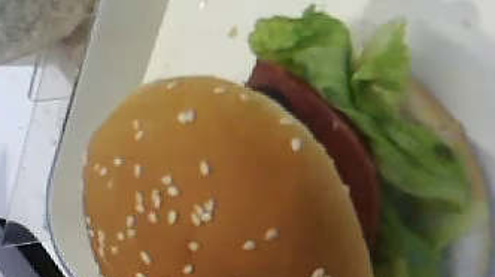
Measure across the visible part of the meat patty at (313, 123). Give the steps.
Actual span ≈ 4.7 cm
Opposite edges: (266, 61), (379, 209)
Span in the image = √((379 - 266)² + (209 - 61)²) = 186 px
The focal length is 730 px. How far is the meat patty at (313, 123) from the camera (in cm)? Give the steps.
Distance = focal length · actual span / span in the image = 730 · 4.7 / 186 = 18.4 cm
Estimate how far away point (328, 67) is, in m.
0.177
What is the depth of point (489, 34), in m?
0.185
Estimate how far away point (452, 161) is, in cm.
17.5
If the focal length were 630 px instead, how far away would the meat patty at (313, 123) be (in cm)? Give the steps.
Distance = focal length · actual span / span in the image = 630 · 4.7 / 186 = 15.9 cm
